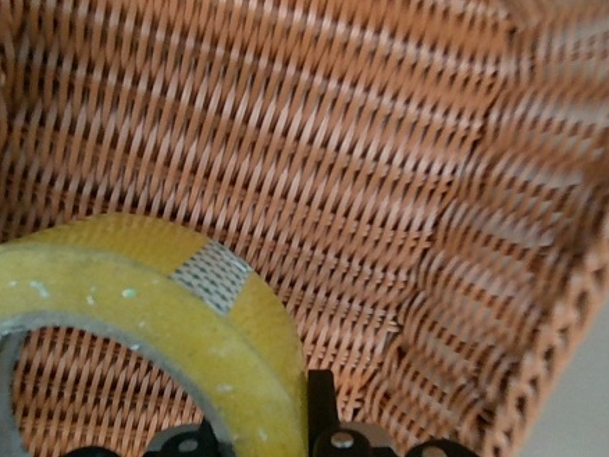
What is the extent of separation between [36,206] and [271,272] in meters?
0.10

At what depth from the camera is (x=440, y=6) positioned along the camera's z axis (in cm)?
18.8

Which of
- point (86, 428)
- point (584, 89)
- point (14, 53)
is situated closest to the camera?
point (584, 89)

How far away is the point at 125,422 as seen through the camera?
0.25 metres

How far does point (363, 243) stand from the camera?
222 mm

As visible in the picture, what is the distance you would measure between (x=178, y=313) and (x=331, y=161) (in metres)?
0.11

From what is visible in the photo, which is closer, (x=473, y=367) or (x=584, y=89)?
(x=584, y=89)

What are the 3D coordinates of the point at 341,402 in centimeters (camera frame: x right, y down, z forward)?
(1.7, 8.0, 25.1)

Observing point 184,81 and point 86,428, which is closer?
point 184,81

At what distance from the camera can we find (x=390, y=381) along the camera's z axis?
237 millimetres

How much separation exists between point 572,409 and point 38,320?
253 millimetres

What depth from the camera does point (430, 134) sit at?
0.21 meters

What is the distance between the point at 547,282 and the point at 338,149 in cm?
8.8

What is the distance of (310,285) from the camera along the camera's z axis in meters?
0.23

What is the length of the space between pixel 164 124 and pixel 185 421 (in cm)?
13.9

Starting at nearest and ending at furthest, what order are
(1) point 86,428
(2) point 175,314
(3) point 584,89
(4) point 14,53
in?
(2) point 175,314
(3) point 584,89
(4) point 14,53
(1) point 86,428

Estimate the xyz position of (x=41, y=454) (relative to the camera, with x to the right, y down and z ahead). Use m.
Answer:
(-0.121, 0.104, 0.251)

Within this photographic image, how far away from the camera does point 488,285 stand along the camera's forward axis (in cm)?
19.5

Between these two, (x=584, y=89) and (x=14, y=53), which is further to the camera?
(x=14, y=53)

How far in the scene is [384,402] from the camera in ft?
0.79

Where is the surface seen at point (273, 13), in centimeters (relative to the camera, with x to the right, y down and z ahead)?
(-1.1, -7.7, 18.8)

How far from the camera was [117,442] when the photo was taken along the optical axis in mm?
252

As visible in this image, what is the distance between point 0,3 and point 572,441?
12.43 inches
